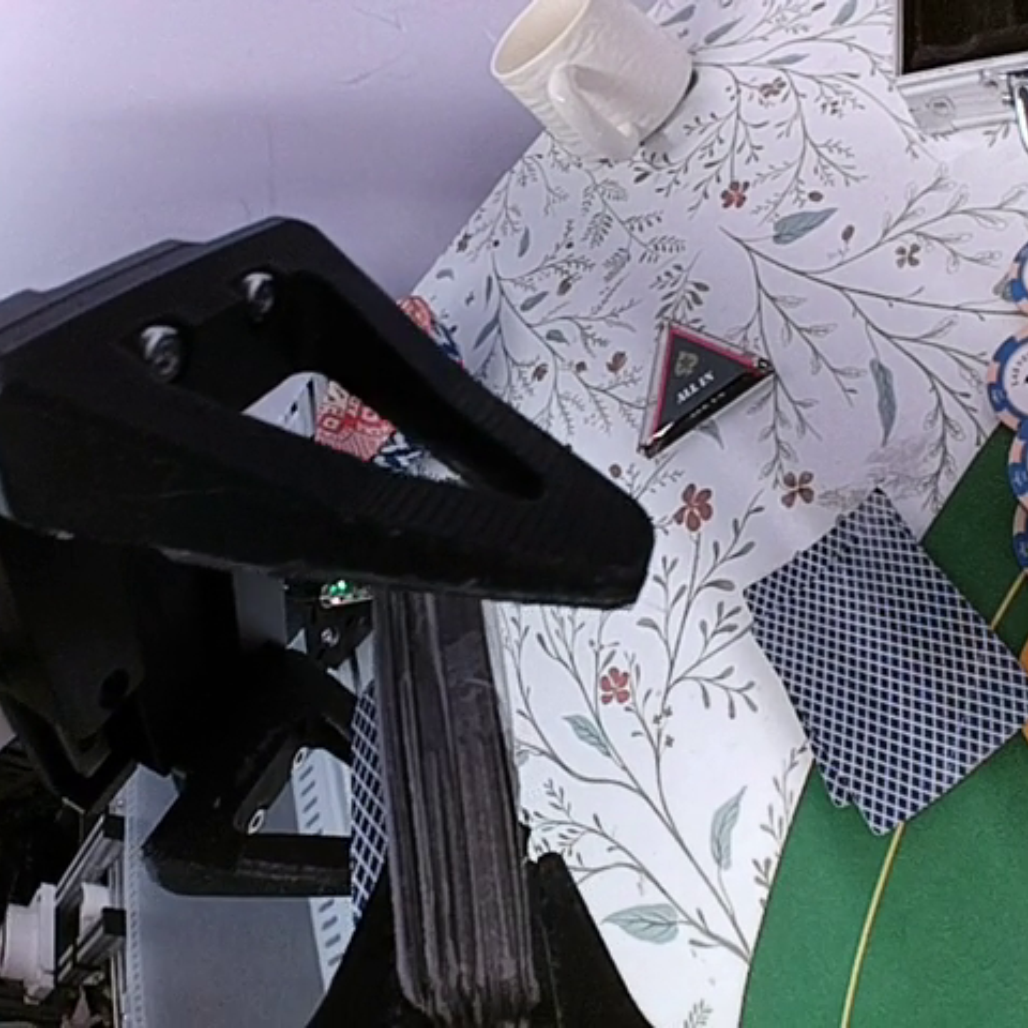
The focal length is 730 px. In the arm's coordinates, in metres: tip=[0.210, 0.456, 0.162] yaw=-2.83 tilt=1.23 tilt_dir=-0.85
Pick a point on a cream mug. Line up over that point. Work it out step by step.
Cream mug: at (590, 65)
Going straight down, the gripper lands at: (859, 872)
Error right in the picture ≈ 0.015 m, after correcting for the viewing angle (in raw pixels, the point is left of the landing spot)
Error up in the picture ≈ 0.387 m
Picture right, in the arm's axes = (cos(yaw), sin(yaw)) = (cos(-2.83), sin(-2.83)) = (-0.952, -0.307)
Picture up, in the arm's axes = (-sin(yaw), cos(yaw)) = (0.307, -0.952)
Move = error right · picture right + error up · picture up = 0.015 · (-0.952, -0.307) + 0.387 · (0.307, -0.952) = (0.105, -0.373) m
Target = tip + move = (0.210, 0.456) + (0.105, -0.373) = (0.315, 0.083) m
Length of the move = √(0.105² + (-0.373)²) = 0.387 m
Already lined up (within 0.02 m)? 0.387 ≥ 0.02, so no
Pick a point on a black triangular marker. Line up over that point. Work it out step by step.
Black triangular marker: at (701, 375)
Going straight down, the gripper lands at: (859, 872)
Error right in the picture ≈ -0.012 m
Error up in the picture ≈ 0.199 m
Picture right, in the arm's axes = (cos(yaw), sin(yaw)) = (cos(-2.83), sin(-2.83)) = (-0.952, -0.307)
Picture up, in the arm's axes = (-sin(yaw), cos(yaw)) = (0.307, -0.952)
Move = error right · picture right + error up · picture up = -0.012 · (-0.952, -0.307) + 0.199 · (0.307, -0.952) = (0.073, -0.186) m
Target = tip + move = (0.210, 0.456) + (0.073, -0.186) = (0.283, 0.270) m
Length of the move = √(0.073² + (-0.186)²) = 0.200 m
Already lined up (within 0.02 m)? 0.200 ≥ 0.02, so no
